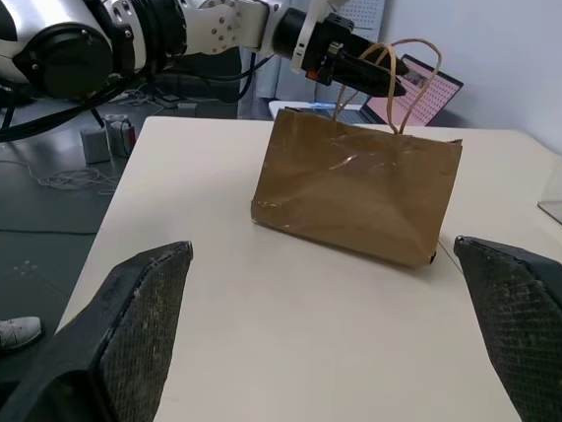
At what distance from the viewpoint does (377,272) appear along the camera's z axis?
1.273ft

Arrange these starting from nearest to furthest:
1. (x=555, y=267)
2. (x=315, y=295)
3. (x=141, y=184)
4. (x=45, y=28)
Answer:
1. (x=555, y=267)
2. (x=45, y=28)
3. (x=315, y=295)
4. (x=141, y=184)

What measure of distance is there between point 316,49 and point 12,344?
3.733 feet

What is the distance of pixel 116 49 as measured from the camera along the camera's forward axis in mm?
308

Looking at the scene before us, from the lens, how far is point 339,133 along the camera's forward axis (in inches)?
15.71

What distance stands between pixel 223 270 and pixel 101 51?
208 millimetres

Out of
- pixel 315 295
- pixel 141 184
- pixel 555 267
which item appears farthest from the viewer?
pixel 141 184

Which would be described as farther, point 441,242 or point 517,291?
point 441,242

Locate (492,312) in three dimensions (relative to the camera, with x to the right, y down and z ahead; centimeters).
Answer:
(4.7, 2.2, 8.4)

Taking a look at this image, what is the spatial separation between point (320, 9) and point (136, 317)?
1.131 feet

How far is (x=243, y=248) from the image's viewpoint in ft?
1.308

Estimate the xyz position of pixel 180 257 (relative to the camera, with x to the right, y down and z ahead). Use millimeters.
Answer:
(-24, 11, 94)

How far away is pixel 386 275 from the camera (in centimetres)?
38.6

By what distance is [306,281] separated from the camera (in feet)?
1.207

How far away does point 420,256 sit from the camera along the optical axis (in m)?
0.377

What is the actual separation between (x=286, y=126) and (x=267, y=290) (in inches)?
6.83

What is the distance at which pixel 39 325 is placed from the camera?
42.85 inches

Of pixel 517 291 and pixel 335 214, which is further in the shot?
pixel 335 214

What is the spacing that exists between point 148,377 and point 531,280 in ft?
0.244

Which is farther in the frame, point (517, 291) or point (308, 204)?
point (308, 204)

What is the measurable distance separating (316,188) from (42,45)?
0.864 feet

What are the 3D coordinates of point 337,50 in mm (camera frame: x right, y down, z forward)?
(52, -148, 359)

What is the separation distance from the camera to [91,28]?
0.272 m
